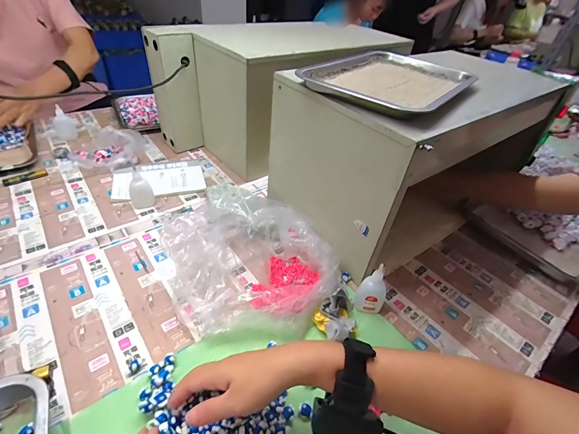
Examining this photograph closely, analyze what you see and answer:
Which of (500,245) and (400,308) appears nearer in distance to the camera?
(400,308)

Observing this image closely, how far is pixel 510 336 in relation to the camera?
45.8 centimetres

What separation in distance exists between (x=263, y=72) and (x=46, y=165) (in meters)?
0.563

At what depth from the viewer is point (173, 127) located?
785mm

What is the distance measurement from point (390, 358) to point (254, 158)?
0.525 m

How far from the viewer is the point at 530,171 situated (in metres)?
0.719

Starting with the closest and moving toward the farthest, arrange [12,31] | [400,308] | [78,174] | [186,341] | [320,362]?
[320,362]
[186,341]
[400,308]
[78,174]
[12,31]

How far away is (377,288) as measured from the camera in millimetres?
464

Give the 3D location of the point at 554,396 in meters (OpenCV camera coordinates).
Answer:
(0.221, 0.150, 0.253)

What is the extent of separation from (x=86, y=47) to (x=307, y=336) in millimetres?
1140

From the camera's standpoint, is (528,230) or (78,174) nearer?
(528,230)

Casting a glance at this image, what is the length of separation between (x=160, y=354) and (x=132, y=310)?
0.089 metres

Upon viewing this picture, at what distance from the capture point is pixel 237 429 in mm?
335

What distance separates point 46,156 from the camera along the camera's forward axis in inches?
29.42

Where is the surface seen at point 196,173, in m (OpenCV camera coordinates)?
(-0.226, -0.106, 0.740)

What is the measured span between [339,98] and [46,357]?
1.725 ft

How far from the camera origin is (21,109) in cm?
76.8

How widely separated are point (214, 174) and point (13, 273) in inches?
16.58

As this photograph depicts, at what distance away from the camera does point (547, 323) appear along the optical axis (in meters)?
0.480

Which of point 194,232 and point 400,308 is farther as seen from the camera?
point 400,308

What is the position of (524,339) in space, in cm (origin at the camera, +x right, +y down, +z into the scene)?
(35.3, 18.4, 45.6)

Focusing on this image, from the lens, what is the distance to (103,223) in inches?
23.53

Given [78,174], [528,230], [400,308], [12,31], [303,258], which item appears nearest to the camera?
[400,308]
